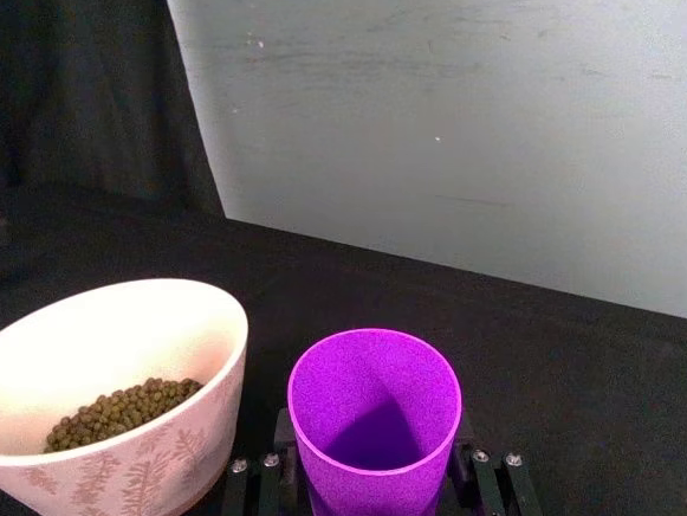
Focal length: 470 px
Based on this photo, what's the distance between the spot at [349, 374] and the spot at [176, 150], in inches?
30.7 inches
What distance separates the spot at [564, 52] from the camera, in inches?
21.9 inches
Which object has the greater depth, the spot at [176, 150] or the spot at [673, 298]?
the spot at [176, 150]
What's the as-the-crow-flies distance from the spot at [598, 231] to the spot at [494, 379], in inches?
16.9 inches
